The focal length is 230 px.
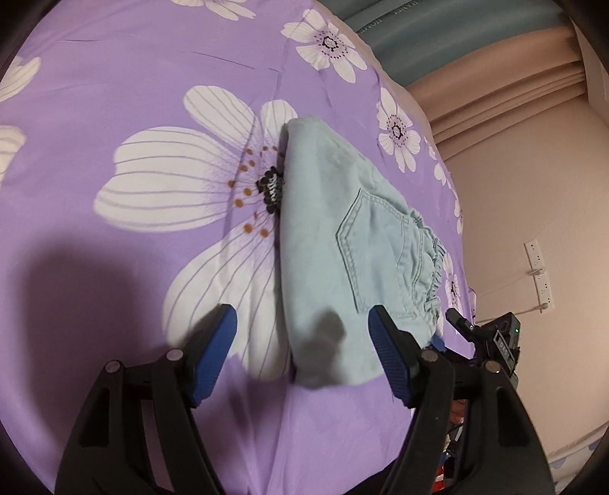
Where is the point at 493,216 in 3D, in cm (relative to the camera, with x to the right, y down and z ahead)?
(122.2, -21.4, 113.9)

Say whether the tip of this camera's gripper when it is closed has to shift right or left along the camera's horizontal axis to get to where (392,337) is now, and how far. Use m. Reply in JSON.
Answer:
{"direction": "right", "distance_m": 0.037}

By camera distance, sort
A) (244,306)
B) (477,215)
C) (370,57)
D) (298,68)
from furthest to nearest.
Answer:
1. (477,215)
2. (370,57)
3. (298,68)
4. (244,306)

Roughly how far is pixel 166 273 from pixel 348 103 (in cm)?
44.8

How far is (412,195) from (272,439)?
534 millimetres

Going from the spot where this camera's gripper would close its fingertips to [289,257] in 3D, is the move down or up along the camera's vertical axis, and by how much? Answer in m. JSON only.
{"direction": "up", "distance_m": 0.029}

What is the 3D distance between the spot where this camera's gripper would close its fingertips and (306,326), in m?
0.010

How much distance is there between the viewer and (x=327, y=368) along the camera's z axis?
4.68 inches

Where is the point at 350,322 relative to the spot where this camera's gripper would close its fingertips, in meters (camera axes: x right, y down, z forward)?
(0.029, 0.012, 0.011)

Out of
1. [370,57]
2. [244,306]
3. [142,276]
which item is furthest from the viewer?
[370,57]

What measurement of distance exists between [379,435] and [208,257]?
207 mm

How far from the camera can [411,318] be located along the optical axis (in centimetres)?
20.3

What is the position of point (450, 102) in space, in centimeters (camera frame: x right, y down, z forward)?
(95.3, -96.1, 108.4)

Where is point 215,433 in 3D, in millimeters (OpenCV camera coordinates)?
(-42, 87, 77)

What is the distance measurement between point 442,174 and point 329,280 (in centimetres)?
79.2

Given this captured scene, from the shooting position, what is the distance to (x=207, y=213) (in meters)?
0.119

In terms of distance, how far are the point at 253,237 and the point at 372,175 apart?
129mm

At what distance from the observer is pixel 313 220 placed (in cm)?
15.3

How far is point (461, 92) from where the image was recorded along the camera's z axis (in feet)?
3.259

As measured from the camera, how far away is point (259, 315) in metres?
0.120

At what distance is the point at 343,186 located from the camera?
17.8cm

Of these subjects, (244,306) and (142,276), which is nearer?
(142,276)

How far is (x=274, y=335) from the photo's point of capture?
0.402 feet

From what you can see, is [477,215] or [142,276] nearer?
[142,276]

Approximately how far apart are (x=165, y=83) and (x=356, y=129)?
0.329 metres

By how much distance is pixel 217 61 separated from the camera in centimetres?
17.0

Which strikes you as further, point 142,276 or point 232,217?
point 232,217
